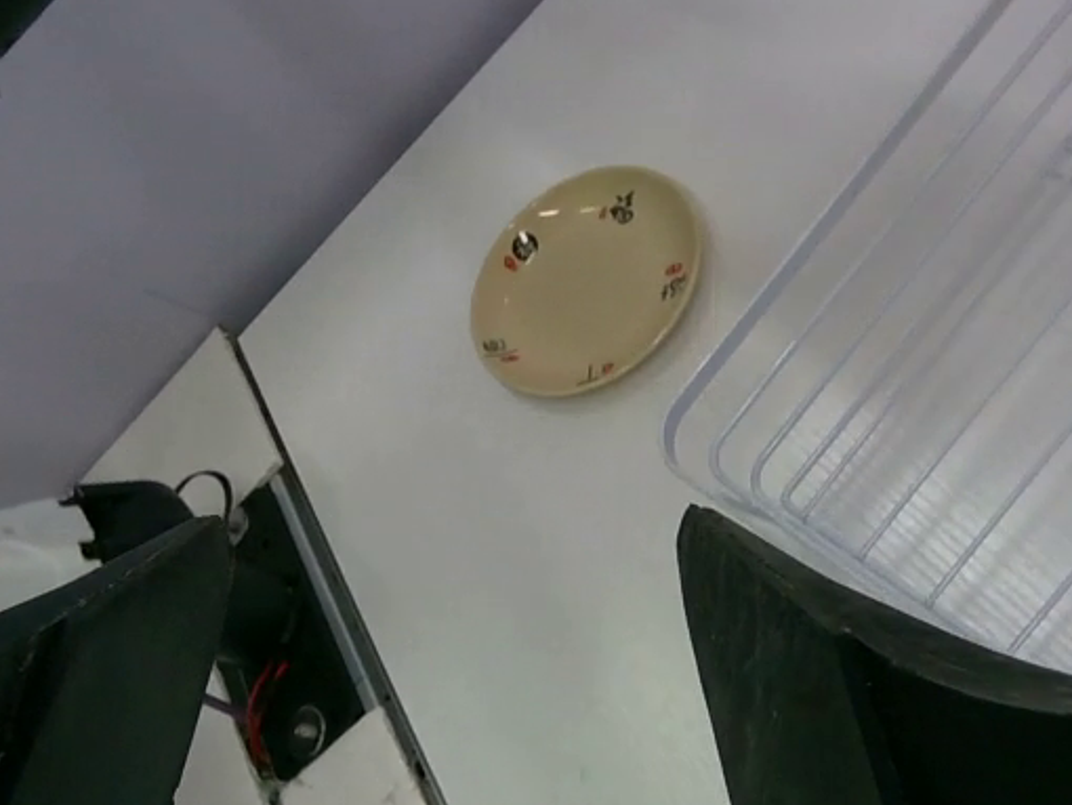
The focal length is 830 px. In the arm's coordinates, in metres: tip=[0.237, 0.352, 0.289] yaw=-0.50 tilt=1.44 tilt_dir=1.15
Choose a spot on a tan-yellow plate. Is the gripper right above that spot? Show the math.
Tan-yellow plate: pixel (589, 278)
Going straight down, the gripper lands at: (831, 742)
Gap right in the image ≈ -0.077 m
Gap up in the image ≈ 0.268 m
Image right, in the arm's axes = (cos(yaw), sin(yaw)) = (cos(-0.50), sin(-0.50)) = (0.878, -0.479)
Image up, in the arm's axes = (-sin(yaw), cos(yaw)) = (0.479, 0.878)
Move = gap right * image right + gap up * image up = -0.077 * (0.878, -0.479) + 0.268 * (0.479, 0.878) = (0.061, 0.272) m
Target = tip + move = (0.237, 0.352) + (0.061, 0.272) = (0.298, 0.624) m
Distance to move = sqrt(0.061^2 + 0.272^2) = 0.279 m
Lined up (within 0.02 m)? 0.279 >= 0.02, so no
